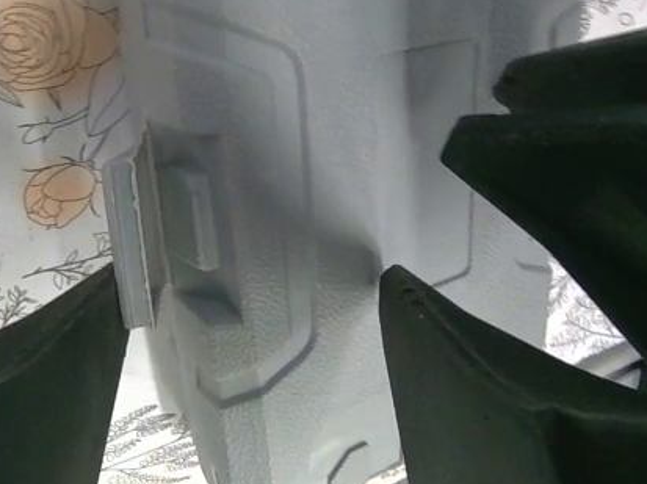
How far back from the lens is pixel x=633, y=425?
Approximately 5.2 cm.
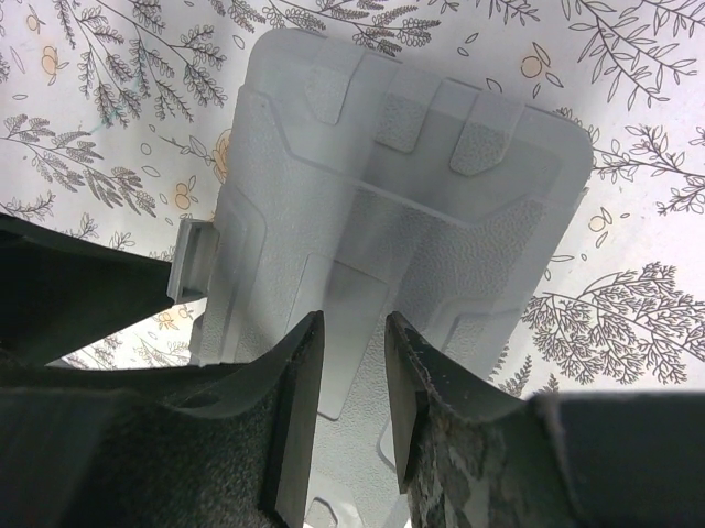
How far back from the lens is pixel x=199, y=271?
Approximately 16.8 cm.
